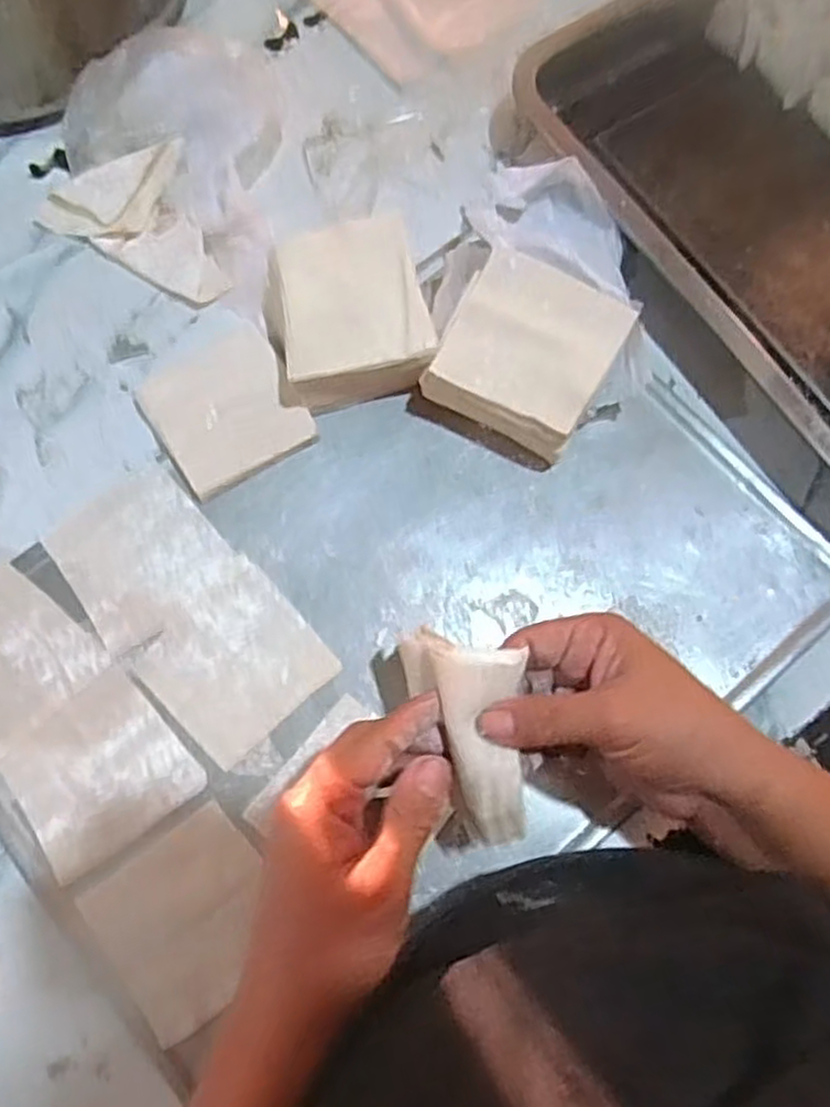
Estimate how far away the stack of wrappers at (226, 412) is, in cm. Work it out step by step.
Edge pixels: (153, 434), (278, 362)
Real size ≈ 8.6 cm
Apparent size = √((278 - 153)² + (434 - 362)²) = 144 px
Focal length ≈ 780 px
Distance from the camera = focal length × real size / apparent size = 780 × 8.6 / 144 = 46.6 cm
